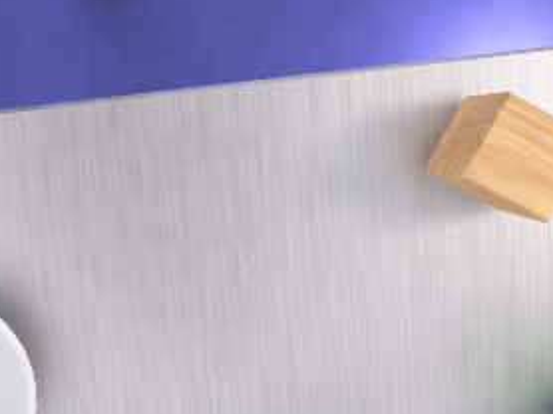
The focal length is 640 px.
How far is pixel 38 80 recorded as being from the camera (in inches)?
38.98

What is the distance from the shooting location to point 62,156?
289 millimetres

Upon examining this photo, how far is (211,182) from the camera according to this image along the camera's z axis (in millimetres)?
300

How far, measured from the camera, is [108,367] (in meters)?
0.304

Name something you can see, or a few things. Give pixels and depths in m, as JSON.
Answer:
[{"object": "block", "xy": [512, 154], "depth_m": 0.272}]
